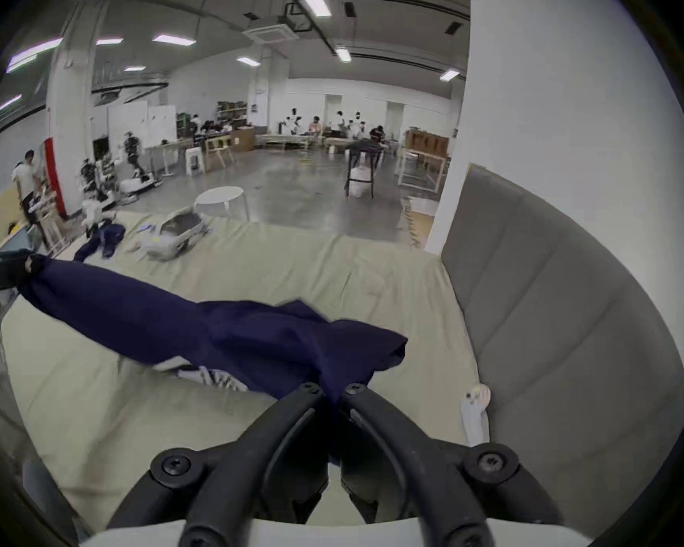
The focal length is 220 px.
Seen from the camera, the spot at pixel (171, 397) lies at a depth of 28.2 cm.
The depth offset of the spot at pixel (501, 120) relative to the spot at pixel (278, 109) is -472.3 cm.
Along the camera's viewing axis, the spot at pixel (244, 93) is 482.0 cm out.
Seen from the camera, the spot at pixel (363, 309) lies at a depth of 53.2 cm.
